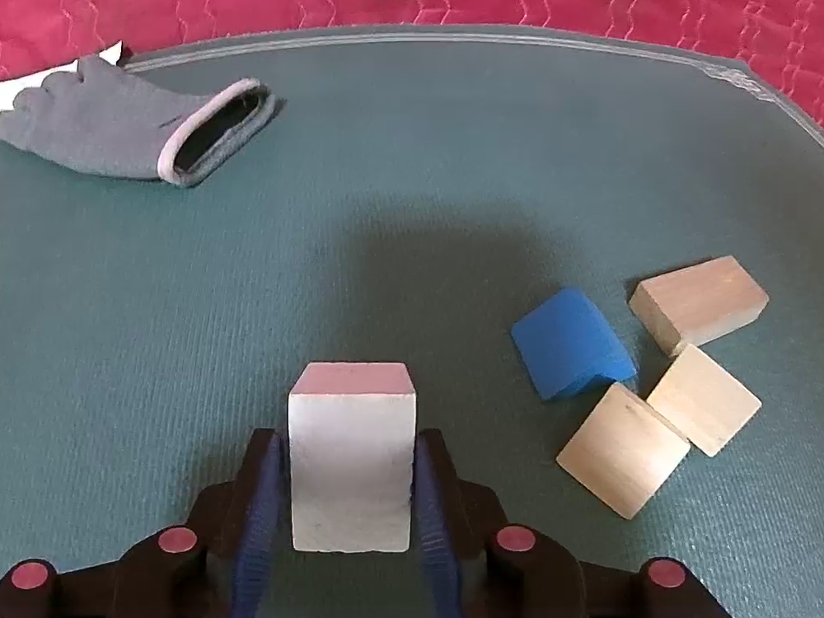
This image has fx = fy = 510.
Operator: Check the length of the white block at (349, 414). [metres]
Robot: ~0.047 metres.
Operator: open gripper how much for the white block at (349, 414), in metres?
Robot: ~0.028 metres.
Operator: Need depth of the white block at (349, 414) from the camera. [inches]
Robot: ~4.4 inches.
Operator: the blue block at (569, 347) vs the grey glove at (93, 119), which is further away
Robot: The grey glove.
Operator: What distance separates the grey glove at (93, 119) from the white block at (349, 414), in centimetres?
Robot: ~23.7 centimetres.
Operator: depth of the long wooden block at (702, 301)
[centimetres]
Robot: ~15.3 centimetres.
